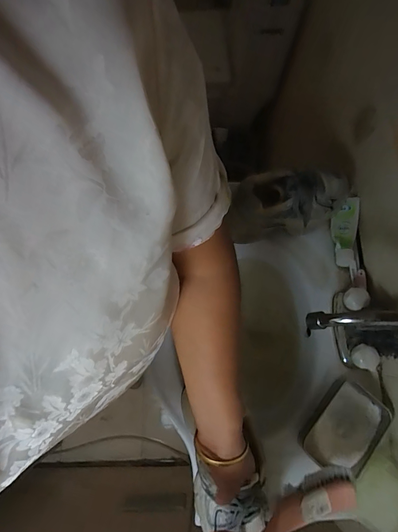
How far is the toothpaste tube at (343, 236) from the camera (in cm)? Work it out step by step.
Endpoints: (348, 197), (340, 267)
Actual span ≈ 13.9 cm
Span in the image = √((348 - 340)² + (267 - 197)²) = 70 px
Focal length ≈ 310 px
Distance = focal length × actual span / span in the image = 310 × 13.9 / 70 = 61.6 cm
